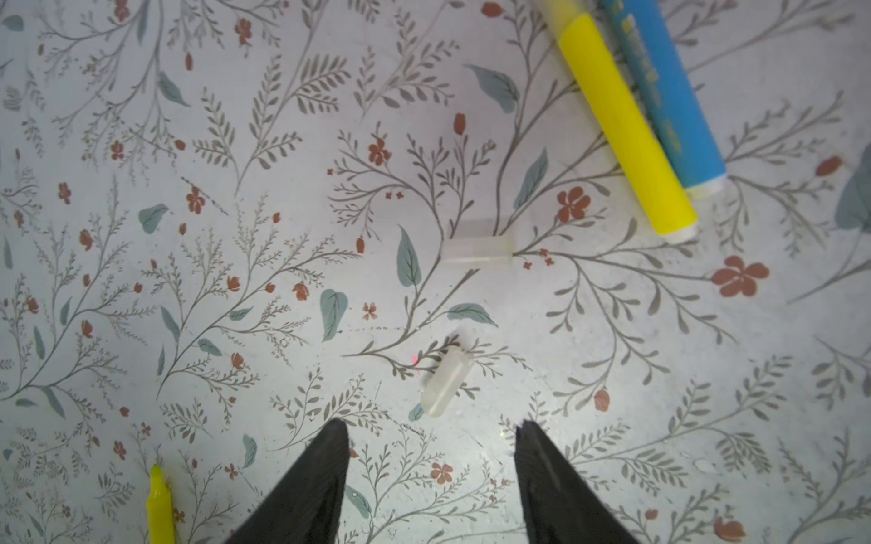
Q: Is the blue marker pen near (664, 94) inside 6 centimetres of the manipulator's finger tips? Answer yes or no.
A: no
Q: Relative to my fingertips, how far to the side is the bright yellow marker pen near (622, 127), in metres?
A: Roughly 0.080 metres to the right for the bright yellow marker pen near (622, 127).
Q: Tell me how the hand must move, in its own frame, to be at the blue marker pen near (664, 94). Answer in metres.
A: Using the gripper's own axes, the move from the fingertips to the blue marker pen near (664, 94) is 0.094 metres to the right, 0.091 metres up and 0.079 metres forward.
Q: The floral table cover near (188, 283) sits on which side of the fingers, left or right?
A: From what I can see, left.
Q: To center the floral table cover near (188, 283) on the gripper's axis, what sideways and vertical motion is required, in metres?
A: In the end effector's frame, pointing the fingers straight at the floral table cover near (188, 283) calls for a shift of 0.185 metres to the left and 0.024 metres down.
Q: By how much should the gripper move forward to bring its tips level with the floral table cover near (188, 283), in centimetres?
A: Around 13.4 centimetres forward.
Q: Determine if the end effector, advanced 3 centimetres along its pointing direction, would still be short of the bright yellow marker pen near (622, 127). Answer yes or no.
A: yes
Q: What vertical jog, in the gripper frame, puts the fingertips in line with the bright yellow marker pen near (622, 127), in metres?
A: The up/down move of the end effector in its own frame that lines it up with the bright yellow marker pen near (622, 127) is 0.079 metres up.
